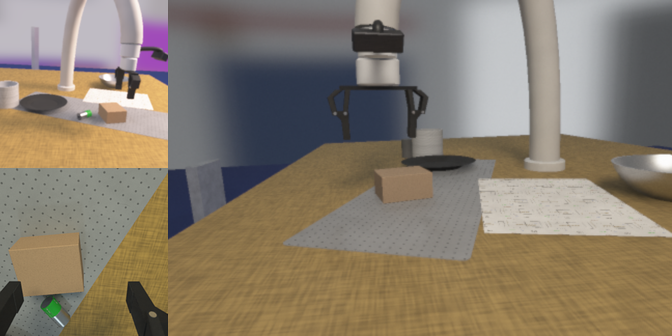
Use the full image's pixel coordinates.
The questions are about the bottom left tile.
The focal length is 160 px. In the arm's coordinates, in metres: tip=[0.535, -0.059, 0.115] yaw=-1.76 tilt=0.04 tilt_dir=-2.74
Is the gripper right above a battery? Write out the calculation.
Battery: pixel (55, 311)
Spot straight below the gripper: (76, 258)
Error right in the image ~ -0.036 m
Error up in the image ~ -0.109 m
Image right, in the arm's axes = (cos(yaw), sin(yaw)) = (cos(-1.76), sin(-1.76)) = (-0.188, -0.982)
Image up, in the arm's axes = (-sin(yaw), cos(yaw)) = (0.982, -0.188)
Move = error right * image right + error up * image up = -0.036 * (-0.188, -0.982) + (-0.109) * (0.982, -0.188) = (-0.100, 0.056) m
Target = tip + move = (0.535, -0.059) + (-0.100, 0.056) = (0.435, -0.003) m
Distance to move = sqrt((-0.100)**2 + 0.056**2) = 0.115 m
Lined up (within 0.02 m)? 0.115 >= 0.02, so no
